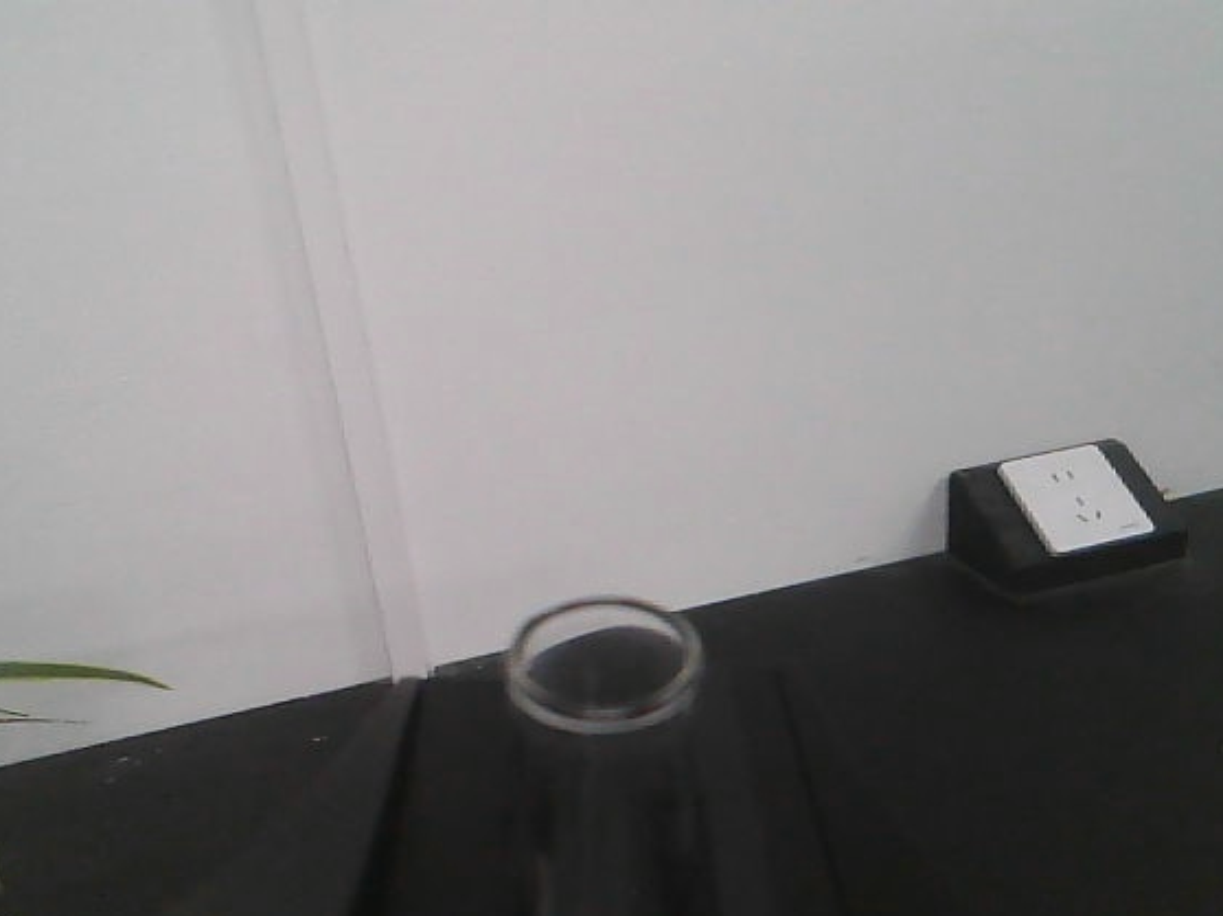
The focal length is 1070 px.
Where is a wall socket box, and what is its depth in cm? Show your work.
Pixel: (1064, 516)
Endpoints: (1048, 451), (1075, 582)
Apparent span = √((1075 − 1048)² + (582 − 451)²) = 134 px
Real span ≈ 10.9 cm
Depth = focal length × real span ÷ apparent span = 1070 × 10.9 ÷ 134 = 87.0 cm
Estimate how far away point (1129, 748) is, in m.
0.626
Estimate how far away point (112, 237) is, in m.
0.641
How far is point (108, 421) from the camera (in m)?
0.675
